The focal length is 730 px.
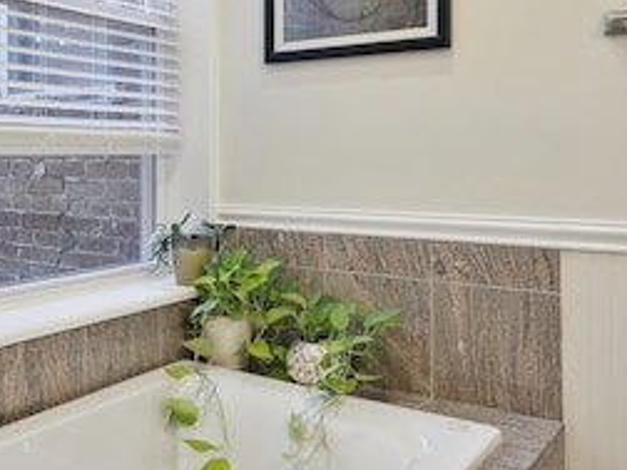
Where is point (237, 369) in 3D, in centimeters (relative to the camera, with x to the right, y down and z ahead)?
(-23, 38, 216)

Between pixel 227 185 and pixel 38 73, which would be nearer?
pixel 38 73

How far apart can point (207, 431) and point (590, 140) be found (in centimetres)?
117

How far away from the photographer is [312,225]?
7.19 feet

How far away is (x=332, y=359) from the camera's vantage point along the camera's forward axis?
200 centimetres

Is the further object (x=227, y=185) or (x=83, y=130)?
(x=227, y=185)

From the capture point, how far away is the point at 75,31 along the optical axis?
195cm

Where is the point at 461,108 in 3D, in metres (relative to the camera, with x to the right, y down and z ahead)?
(0.37, -0.34, 1.98)

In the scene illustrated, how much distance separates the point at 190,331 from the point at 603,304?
108 cm

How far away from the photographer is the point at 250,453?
1900 millimetres

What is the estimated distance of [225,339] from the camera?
6.95 feet

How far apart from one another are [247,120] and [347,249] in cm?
51

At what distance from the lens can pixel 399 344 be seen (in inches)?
83.3

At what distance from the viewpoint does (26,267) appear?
1950 millimetres

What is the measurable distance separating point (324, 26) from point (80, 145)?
0.78 m

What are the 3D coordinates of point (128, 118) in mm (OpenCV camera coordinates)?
(-578, -363, 2167)

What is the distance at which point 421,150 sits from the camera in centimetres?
204

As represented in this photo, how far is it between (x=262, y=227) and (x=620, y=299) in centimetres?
95

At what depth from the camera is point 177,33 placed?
230cm

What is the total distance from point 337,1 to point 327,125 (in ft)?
1.17
